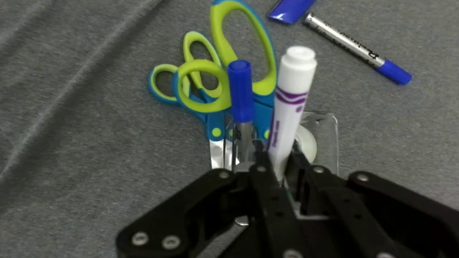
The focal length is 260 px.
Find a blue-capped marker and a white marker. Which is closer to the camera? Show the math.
Blue-capped marker: at (384, 66), depth ~ 33.7 cm
White marker: at (298, 63), depth ~ 10.8 cm
Compare the depths: 10.8 < 33.7
Closer to the camera: white marker
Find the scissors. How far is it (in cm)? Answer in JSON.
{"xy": [192, 68], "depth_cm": 18.4}
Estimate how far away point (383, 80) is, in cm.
35.1
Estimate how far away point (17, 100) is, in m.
0.257
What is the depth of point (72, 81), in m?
0.256
